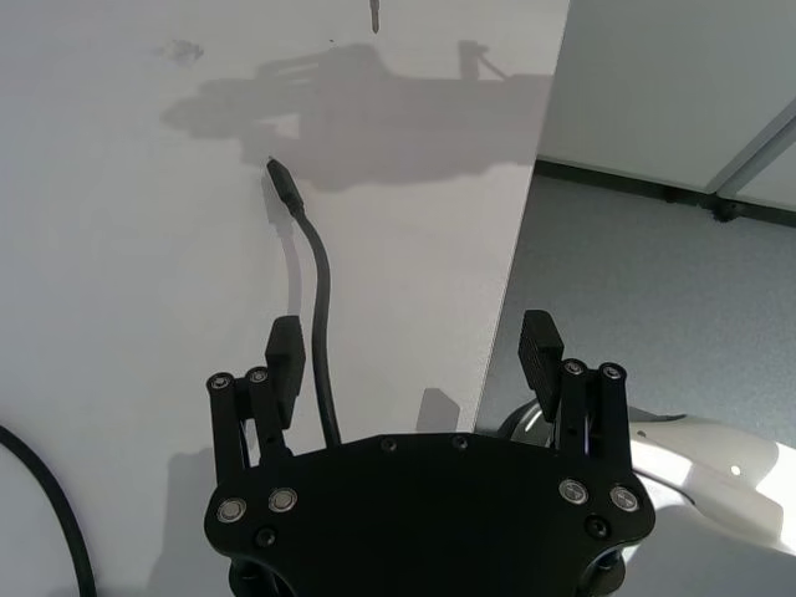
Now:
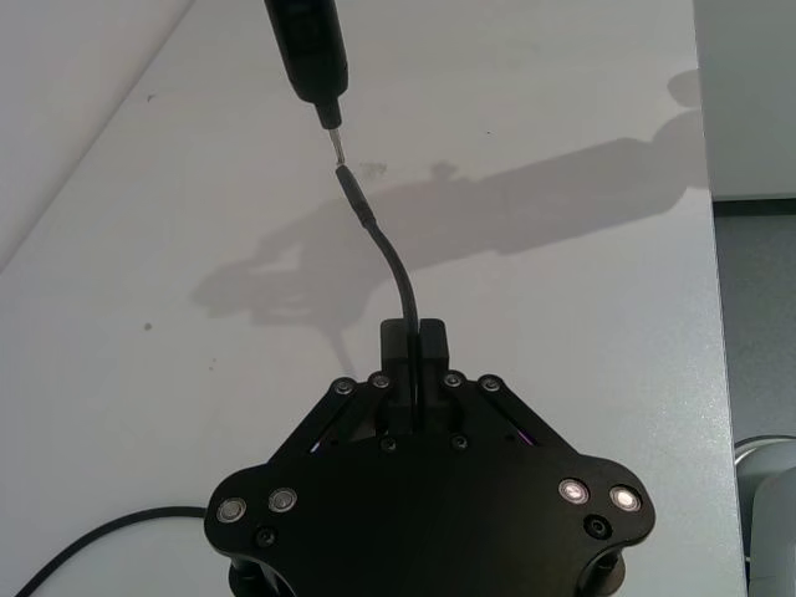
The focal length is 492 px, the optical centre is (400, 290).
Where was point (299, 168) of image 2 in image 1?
[107, 25]
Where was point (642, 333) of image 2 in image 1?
[423, 305]
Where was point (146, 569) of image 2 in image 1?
out of view
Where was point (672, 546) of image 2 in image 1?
hidden
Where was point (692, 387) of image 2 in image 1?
[451, 369]
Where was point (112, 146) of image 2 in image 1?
out of view
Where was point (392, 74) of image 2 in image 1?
out of view
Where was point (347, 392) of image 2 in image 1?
on the gripper
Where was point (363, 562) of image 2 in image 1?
on the gripper
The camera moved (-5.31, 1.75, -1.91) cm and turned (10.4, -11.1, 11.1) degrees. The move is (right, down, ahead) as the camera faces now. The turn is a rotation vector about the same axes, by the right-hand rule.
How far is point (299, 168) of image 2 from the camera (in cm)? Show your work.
In image 1: (107, 25)
Lens distortion: small
Corrected for the turn = (107, 25) rotated by (-10.4, 11.1, -11.1) degrees = (208, 191)
Parallax in x = 208 − 299 = -91 px
Pixels from centre = 208 − 400 = -192 px
Depth = (focal length × move right − pixels from centre × move ahead) ÷ parallax = (492 × (-5.31) − (-192) × (-1.91)) ÷ (-91) = (-2612.52 − 366.72) ÷ (-91) = -2979.24 ÷ (-91) = 32.7 cm
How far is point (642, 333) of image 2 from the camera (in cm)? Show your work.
In image 1: (423, 305)
Lens distortion: small
Corrected for the turn = (423, 305) rotated by (-10.4, 11.1, -11.1) degrees = (533, 383)
Parallax in x = 533 − 642 = -109 px
Pixels from centre = 533 − 400 = 133 px
Depth = (focal length × move right − pixels from centre × move ahead) ÷ parallax = (492 × (-5.31) − 133 × (-1.91)) ÷ (-109) = (-2612.52 − (-254.03)) ÷ (-109) = -2358.49 ÷ (-109) = 21.6 cm
